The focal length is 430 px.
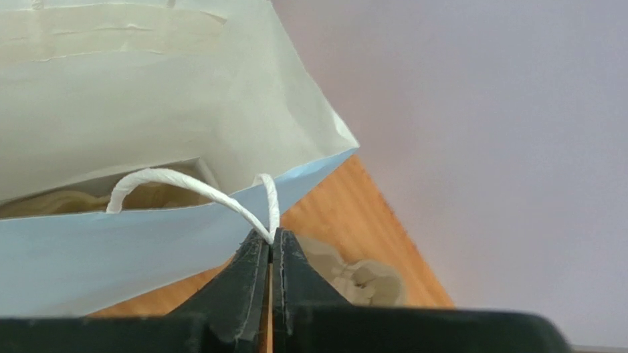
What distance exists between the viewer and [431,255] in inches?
28.76

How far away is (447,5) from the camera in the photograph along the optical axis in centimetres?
51.1

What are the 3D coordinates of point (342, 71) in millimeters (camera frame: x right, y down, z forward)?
(40, -155, 652)

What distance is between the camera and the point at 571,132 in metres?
0.50

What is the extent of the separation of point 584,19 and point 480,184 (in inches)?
9.05

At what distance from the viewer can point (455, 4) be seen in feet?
1.66

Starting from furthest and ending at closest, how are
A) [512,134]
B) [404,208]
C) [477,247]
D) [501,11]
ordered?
[404,208], [477,247], [512,134], [501,11]

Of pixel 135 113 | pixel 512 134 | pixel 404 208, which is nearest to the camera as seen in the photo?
pixel 135 113

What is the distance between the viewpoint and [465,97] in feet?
1.82

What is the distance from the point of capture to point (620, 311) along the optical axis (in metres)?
0.57

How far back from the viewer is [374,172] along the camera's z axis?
28.06 inches

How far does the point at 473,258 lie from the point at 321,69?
1.208 ft

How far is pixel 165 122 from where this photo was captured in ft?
1.24

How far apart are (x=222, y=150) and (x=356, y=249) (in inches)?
13.29

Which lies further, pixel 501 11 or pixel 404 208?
pixel 404 208

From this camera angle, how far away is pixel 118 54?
0.29 meters

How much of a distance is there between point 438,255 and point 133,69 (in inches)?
22.30

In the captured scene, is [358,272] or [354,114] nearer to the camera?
[358,272]

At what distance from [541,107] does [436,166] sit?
6.34 inches

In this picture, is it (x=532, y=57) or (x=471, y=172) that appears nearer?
(x=532, y=57)

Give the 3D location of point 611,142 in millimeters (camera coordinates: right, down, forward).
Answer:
(307, -35, 480)

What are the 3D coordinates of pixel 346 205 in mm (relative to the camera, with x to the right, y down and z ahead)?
(49, 46, 682)

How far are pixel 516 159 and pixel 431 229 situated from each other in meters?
0.19
